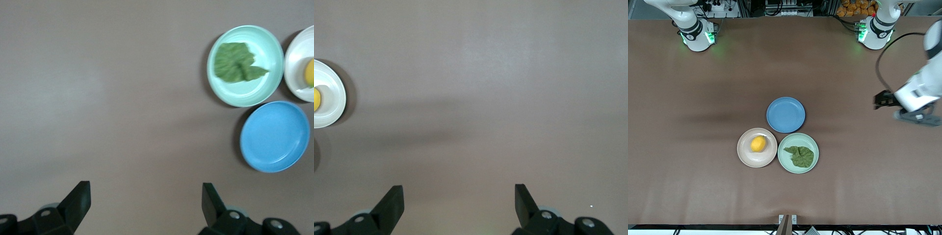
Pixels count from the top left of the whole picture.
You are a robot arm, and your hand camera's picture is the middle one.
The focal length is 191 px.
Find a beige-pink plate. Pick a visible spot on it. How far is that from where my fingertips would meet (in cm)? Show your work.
Where the fingertips would meet: pixel (459, 187), depth ≈ 16.4 cm
Beige-pink plate: pixel (334, 98), depth ≈ 53.7 cm
Ahead = object depth − fingertip depth = 53.7 − 16.4 = 37.3 cm
Right of the fingertips ≈ -38.4 cm
Down from the fingertips ≈ -11.7 cm
Distance = √(ahead² + right² + down²) = √(37.3² + (-38.4)² + (-11.7)²) = 54.8 cm
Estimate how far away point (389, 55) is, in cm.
53.5
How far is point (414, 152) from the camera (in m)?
0.591
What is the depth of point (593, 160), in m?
0.620
